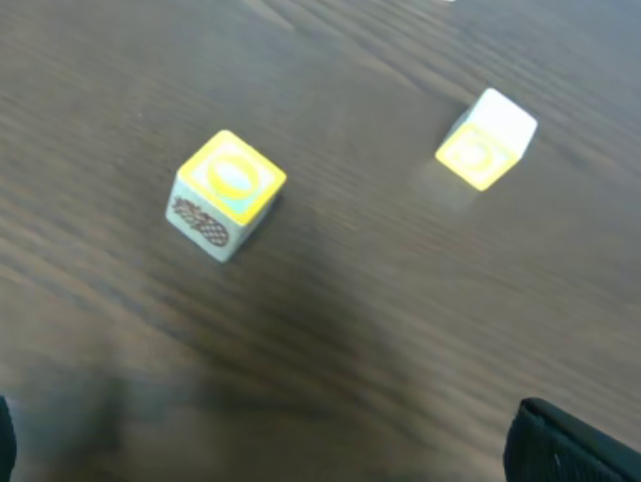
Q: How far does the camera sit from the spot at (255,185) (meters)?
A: 0.189 meters.
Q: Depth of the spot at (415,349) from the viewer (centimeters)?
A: 22.1 centimeters.
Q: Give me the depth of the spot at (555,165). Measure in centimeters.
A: 31.0 centimeters.
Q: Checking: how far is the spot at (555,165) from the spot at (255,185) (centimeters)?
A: 19.4 centimeters.
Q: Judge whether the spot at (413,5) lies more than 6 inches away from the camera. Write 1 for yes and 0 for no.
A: 1
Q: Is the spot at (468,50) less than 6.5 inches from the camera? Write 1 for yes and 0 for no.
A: 0
